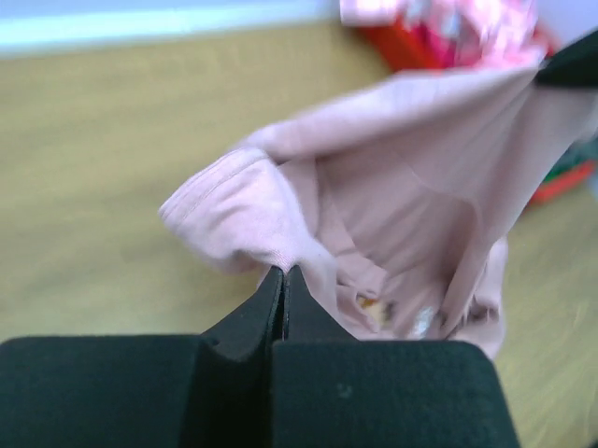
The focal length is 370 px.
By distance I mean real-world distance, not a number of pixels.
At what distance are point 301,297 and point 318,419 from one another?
3.04 inches

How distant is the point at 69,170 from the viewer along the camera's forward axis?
387mm

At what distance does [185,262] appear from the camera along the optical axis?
1.237ft

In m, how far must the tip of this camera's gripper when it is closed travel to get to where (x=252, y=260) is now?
0.015

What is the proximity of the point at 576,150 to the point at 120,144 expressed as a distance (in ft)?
1.927

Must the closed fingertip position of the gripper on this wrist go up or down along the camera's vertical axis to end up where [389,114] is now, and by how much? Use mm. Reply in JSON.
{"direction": "up", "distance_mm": 89}

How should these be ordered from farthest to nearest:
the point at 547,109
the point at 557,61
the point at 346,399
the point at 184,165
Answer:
the point at 184,165
the point at 547,109
the point at 557,61
the point at 346,399

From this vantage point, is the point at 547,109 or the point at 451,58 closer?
the point at 547,109

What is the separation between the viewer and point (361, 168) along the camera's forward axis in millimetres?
282

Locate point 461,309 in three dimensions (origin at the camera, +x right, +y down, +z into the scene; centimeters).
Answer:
(14.4, 7.3, 32.9)

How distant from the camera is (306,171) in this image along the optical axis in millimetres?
275

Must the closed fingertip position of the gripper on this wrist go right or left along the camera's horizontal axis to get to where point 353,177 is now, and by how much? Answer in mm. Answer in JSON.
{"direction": "right", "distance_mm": 48}

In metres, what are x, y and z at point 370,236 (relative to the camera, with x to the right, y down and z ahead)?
(0.060, 0.007, 0.321)

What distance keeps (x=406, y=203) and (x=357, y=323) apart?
131mm

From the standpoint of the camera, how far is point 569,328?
0.463 metres

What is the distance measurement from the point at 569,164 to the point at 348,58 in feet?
1.150

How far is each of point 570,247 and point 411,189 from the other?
391 millimetres

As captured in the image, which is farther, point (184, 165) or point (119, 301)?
point (184, 165)

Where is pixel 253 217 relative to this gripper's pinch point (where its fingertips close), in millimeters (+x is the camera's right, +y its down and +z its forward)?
(-13, -23, 1)

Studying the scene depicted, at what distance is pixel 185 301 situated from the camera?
361 millimetres

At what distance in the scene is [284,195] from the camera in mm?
161

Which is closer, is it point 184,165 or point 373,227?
point 373,227

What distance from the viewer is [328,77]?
0.544 metres

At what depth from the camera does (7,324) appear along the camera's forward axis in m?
0.316

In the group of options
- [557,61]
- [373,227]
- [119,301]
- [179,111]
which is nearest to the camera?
[557,61]

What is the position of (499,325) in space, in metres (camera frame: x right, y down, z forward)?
(0.189, 0.092, 0.346)
